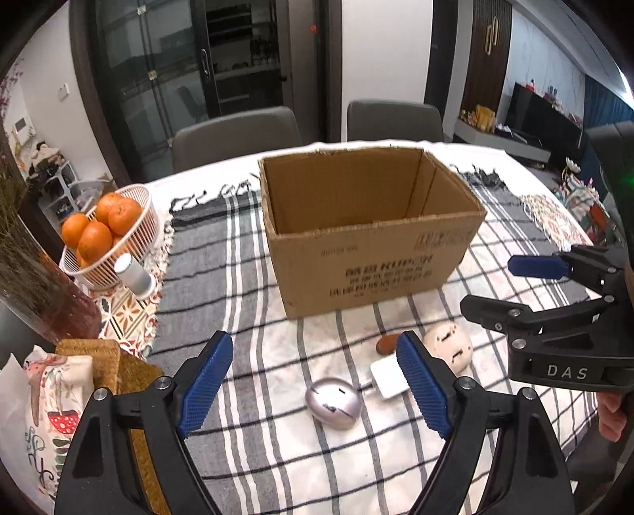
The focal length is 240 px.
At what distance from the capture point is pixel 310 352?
281 millimetres

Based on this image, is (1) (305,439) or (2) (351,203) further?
(2) (351,203)

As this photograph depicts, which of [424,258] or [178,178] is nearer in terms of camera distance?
[424,258]

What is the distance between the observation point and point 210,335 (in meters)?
0.29

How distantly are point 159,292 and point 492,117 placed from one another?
301.1 centimetres

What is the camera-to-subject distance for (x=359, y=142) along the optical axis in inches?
24.38

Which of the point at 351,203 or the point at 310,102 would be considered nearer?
the point at 351,203

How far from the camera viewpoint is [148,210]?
1.209 ft

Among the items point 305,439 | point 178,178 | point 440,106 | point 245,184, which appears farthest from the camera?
point 440,106

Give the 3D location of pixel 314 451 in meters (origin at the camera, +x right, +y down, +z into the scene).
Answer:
(0.000, 0.195, 0.209)

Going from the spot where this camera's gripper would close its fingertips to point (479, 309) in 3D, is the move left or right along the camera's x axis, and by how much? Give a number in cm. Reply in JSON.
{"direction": "right", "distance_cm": 9.8}

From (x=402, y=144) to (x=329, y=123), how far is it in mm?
892

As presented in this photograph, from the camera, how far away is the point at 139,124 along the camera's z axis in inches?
41.10

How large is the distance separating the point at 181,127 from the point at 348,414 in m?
1.67

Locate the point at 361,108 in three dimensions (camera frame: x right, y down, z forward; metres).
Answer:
(0.147, -0.495, 0.621)

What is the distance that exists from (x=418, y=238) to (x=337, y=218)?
174 mm

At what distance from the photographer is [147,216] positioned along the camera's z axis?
0.37 metres

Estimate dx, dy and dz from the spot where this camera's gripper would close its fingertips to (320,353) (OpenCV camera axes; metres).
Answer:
(0.008, 0.066, 0.149)

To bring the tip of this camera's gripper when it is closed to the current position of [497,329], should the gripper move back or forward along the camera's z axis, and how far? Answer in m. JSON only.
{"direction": "back", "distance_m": 0.027}

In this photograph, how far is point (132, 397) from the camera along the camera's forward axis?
2.46 inches

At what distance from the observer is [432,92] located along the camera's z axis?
210.4 centimetres

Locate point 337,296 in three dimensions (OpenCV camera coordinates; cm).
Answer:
(2.7, 3.0, 27.4)

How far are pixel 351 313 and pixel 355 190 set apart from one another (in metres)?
0.17

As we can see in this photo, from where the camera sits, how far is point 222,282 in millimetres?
345

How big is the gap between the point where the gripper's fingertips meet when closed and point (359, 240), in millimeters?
101

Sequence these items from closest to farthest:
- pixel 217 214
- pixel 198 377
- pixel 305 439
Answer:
pixel 198 377 < pixel 305 439 < pixel 217 214

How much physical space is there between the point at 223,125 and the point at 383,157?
1.599 feet
